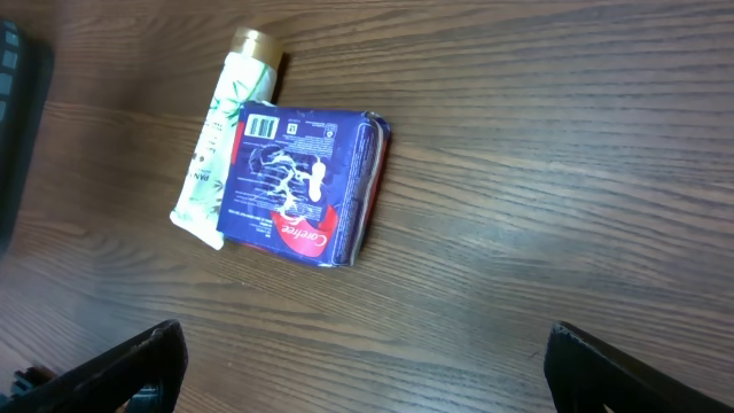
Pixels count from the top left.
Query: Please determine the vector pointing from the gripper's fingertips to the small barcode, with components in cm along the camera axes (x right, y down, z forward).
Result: (-8.5, -9.9, 21.4)
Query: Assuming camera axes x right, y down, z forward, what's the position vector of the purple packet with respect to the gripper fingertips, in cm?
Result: (-4.4, -7.7, 19.5)
